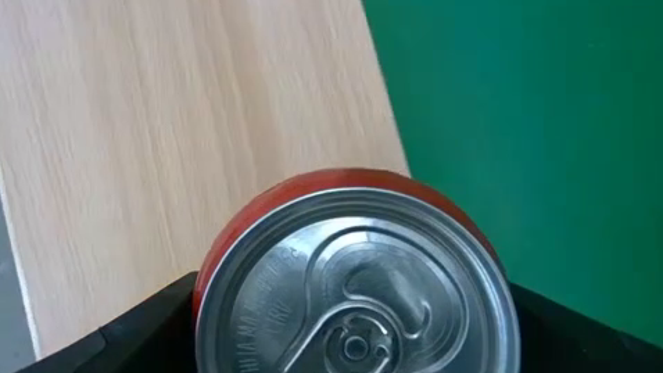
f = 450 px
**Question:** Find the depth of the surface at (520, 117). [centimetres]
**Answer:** Looking through the camera, the surface at (520, 117) is about 24.1 centimeters away.

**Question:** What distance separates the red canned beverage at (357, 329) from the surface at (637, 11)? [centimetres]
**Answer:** The actual distance between the red canned beverage at (357, 329) and the surface at (637, 11) is close to 24.8 centimeters.

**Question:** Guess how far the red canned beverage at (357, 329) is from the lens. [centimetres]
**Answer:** The depth at the red canned beverage at (357, 329) is 7.9 centimeters.

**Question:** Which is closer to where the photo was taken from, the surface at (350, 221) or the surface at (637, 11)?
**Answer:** Comparing how far the surface at (350, 221) and the surface at (637, 11) are from the camera, the nearer is the surface at (350, 221).

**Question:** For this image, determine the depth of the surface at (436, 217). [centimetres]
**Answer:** Relative to the camera, the surface at (436, 217) sits at a depth of 8.0 centimeters.

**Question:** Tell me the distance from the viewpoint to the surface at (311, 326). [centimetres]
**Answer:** Relative to the camera, the surface at (311, 326) sits at a depth of 7.8 centimeters.

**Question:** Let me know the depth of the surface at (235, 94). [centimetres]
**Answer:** The surface at (235, 94) sits 20.9 centimeters from the camera.

